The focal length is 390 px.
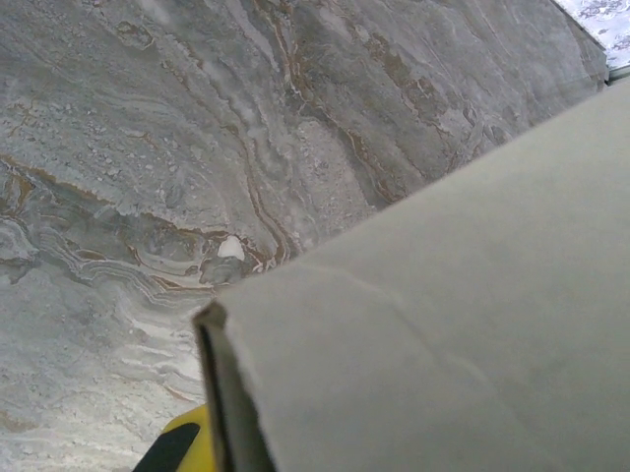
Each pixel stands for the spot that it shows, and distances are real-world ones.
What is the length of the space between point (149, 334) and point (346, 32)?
302 millimetres

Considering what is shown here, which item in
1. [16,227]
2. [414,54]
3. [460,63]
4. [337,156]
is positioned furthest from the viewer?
[460,63]

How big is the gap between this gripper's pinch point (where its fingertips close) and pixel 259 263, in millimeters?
222

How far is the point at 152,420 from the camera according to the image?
0.881ft

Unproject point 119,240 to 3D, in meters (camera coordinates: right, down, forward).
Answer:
(-0.133, 0.003, 0.255)

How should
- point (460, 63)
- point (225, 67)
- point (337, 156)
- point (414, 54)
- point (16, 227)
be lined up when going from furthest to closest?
point (460, 63), point (414, 54), point (337, 156), point (225, 67), point (16, 227)

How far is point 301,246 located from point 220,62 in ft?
0.514

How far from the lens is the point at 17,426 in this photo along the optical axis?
22.8 cm

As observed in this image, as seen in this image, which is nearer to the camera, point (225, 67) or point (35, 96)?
point (35, 96)

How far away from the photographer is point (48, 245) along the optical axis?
234 millimetres

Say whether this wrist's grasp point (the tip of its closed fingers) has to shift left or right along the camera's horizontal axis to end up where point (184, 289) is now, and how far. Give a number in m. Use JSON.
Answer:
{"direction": "left", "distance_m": 0.099}

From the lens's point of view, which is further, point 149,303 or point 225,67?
point 225,67

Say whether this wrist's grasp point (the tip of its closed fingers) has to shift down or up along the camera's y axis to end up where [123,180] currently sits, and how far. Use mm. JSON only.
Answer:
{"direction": "up", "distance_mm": 72}

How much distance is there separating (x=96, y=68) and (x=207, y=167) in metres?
0.092

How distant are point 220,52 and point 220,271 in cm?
16.5

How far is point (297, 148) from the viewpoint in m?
0.325

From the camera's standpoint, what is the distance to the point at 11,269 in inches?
8.82

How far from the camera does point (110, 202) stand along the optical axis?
25.1 centimetres

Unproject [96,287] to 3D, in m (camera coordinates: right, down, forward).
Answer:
(-0.144, 0.033, 0.248)

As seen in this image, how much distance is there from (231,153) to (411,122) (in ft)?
0.650

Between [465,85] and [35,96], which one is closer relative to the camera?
[35,96]

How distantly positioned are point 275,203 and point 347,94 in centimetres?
12.5

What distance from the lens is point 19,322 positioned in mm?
227

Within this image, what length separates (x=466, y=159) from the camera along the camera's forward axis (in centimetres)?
44.6

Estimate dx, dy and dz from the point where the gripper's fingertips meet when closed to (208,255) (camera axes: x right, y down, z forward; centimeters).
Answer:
(-8.4, -2.1, 19.4)

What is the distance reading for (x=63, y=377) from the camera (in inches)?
9.43

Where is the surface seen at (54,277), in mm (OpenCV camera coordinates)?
(-163, 25, 235)
